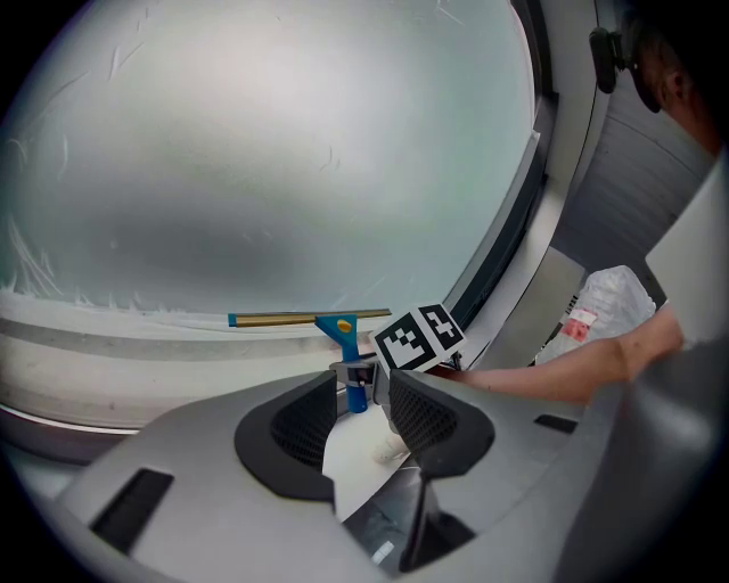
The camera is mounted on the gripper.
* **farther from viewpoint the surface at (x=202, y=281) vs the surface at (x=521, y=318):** surface at (x=521, y=318)
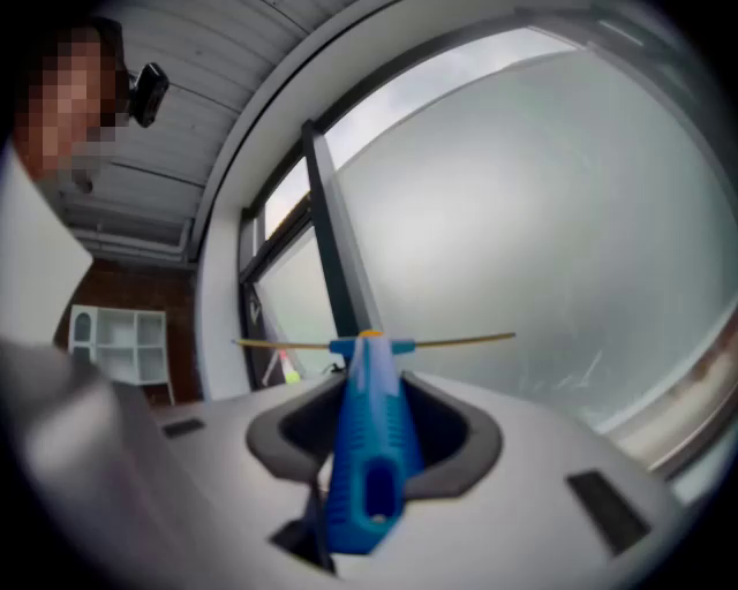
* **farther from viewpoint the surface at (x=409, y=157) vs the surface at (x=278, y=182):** surface at (x=278, y=182)
